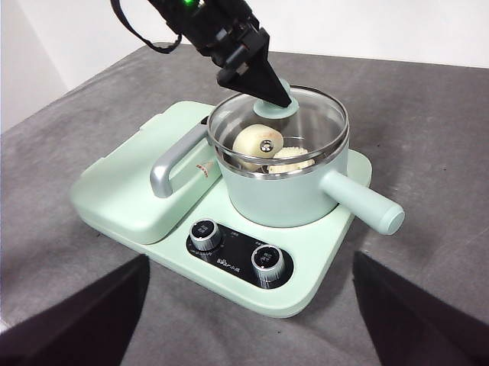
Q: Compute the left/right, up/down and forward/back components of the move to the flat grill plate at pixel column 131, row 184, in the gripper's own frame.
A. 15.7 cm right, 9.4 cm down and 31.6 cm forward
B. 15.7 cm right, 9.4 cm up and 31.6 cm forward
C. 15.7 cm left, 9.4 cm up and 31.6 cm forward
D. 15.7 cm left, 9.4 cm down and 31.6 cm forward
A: D. 15.7 cm left, 9.4 cm down and 31.6 cm forward
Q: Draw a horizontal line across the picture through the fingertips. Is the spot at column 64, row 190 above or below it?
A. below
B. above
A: B. above
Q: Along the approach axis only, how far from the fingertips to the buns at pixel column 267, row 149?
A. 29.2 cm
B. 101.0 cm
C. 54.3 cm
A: A. 29.2 cm
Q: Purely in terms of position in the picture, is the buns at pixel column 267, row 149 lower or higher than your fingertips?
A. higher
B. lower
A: A. higher
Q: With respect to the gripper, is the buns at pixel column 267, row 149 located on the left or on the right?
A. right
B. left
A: A. right
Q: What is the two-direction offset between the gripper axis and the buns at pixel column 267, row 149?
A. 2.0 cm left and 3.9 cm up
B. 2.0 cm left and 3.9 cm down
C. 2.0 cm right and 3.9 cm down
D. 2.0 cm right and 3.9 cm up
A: C. 2.0 cm right and 3.9 cm down
